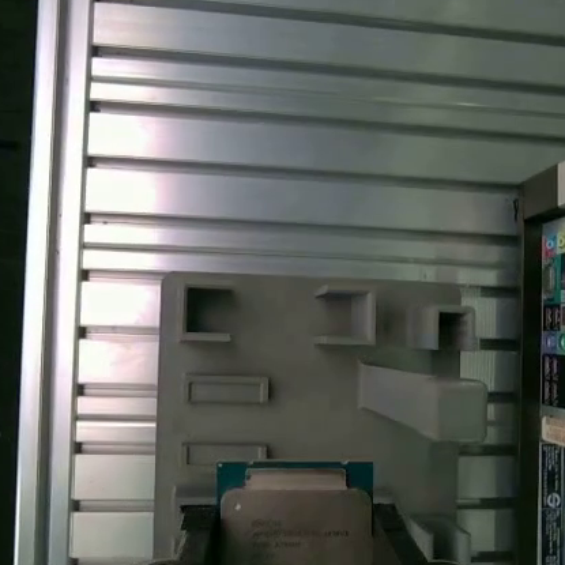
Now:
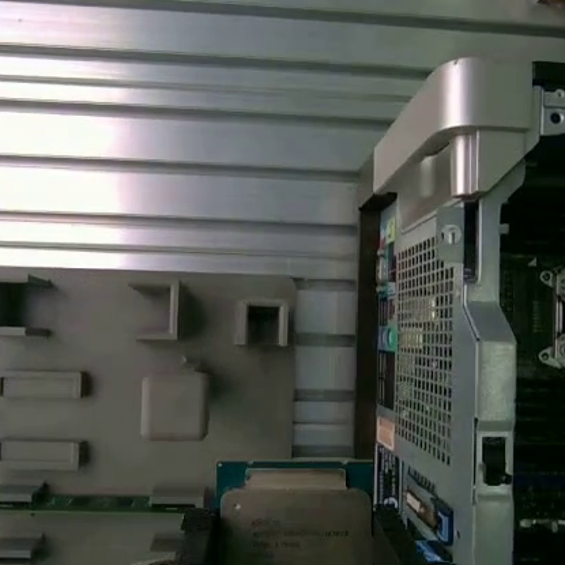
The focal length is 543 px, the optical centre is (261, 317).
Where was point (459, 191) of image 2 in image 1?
out of view
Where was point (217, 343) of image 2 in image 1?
[389, 348]
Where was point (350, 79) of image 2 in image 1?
[505, 95]
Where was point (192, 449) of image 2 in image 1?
[367, 450]
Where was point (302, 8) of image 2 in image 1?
[461, 26]
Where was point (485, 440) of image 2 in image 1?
out of view
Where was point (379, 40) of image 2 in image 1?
[531, 58]
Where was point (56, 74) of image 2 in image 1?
[230, 82]
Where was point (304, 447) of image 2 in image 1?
[466, 446]
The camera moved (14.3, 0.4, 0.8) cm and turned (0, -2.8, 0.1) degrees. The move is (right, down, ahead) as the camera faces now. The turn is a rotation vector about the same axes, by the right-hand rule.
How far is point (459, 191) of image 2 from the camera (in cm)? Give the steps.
In image 1: out of view, so can't triangulate
Depth by eye ≈ 23.3 cm
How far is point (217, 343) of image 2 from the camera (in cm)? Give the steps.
In image 1: (389, 348)
Lens distortion: small
Corrected for the turn = (389, 348) rotated by (0, 2.8, -0.1) degrees = (417, 348)
Parallax in x = 417 - 217 = 200 px
Pixels from centre = 417 - 261 = 156 px
Depth = (focal length × move right - pixels from centre × move ahead) / parallax = (543 × 14.3 - 156 × 0.8) / 200 = (7764.9 - 124.8) / 200 = 7640.1 / 200 = 38.2 cm
